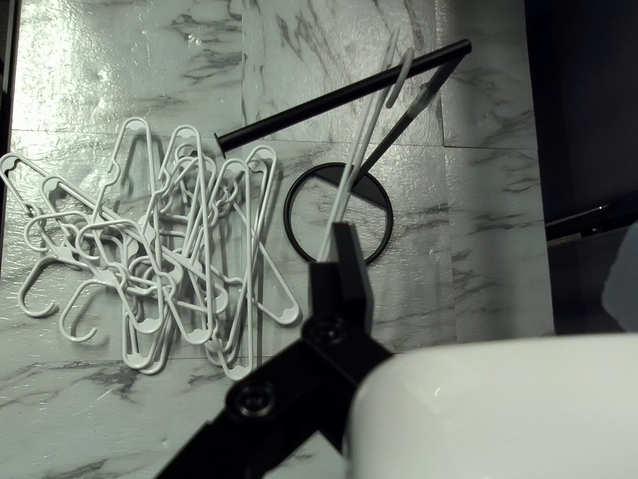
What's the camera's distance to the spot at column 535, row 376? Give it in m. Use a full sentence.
The spot at column 535, row 376 has a depth from the camera of 0.073 m.

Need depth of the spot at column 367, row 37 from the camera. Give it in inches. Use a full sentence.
The depth of the spot at column 367, row 37 is 29.4 in.

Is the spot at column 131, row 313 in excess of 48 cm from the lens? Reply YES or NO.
YES

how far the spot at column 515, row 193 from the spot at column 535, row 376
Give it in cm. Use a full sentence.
The actual distance between the spot at column 515, row 193 and the spot at column 535, row 376 is close to 73.3 cm.

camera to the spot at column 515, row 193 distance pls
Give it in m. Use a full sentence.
The camera sees the spot at column 515, row 193 at a depth of 0.749 m.

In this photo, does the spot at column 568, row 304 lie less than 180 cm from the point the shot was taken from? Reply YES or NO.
YES

